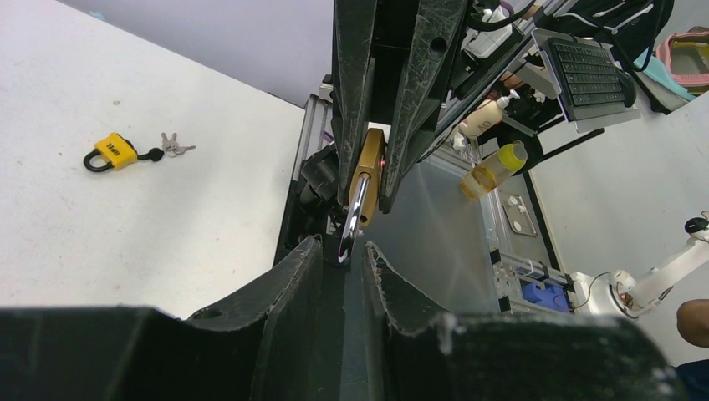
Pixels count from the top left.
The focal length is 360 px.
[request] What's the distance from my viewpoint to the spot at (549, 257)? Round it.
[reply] around 252cm
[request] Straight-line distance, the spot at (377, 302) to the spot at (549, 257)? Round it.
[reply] around 282cm
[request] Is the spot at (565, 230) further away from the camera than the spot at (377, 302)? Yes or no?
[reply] yes
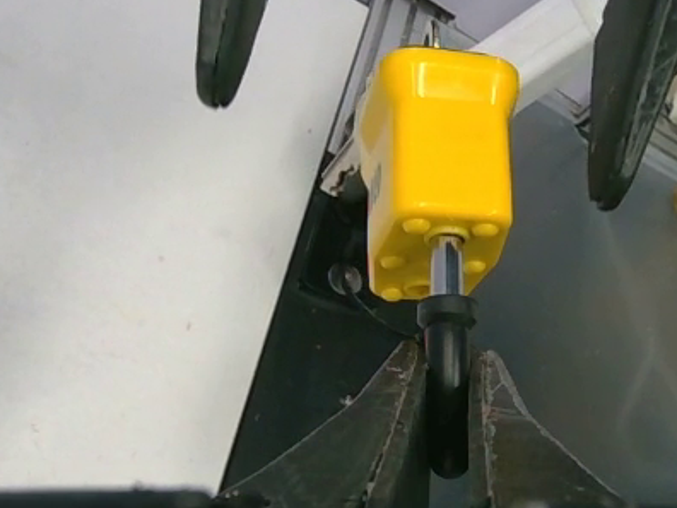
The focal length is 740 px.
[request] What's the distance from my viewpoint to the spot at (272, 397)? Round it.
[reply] around 58cm
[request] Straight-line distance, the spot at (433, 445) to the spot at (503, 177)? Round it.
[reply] around 5cm
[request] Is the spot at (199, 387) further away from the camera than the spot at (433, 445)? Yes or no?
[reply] yes
